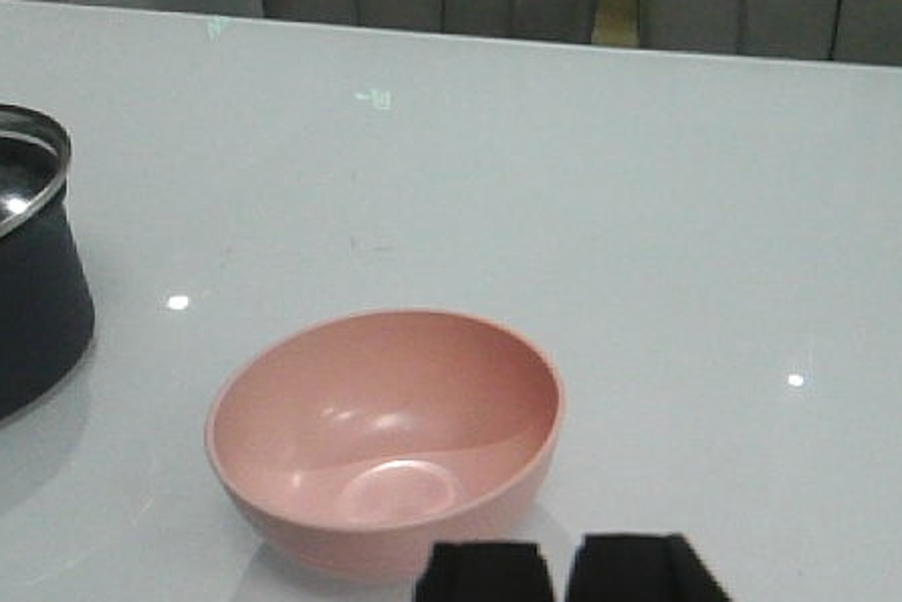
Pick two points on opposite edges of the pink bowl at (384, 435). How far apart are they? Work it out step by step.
Actual span ≈ 13.2 cm
Edge pixels: (240, 507), (551, 366)
Apparent span = √((551 − 240)² + (507 − 366)²) = 341 px
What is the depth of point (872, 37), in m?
1.22
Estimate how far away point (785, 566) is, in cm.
39.6
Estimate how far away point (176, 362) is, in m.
0.51
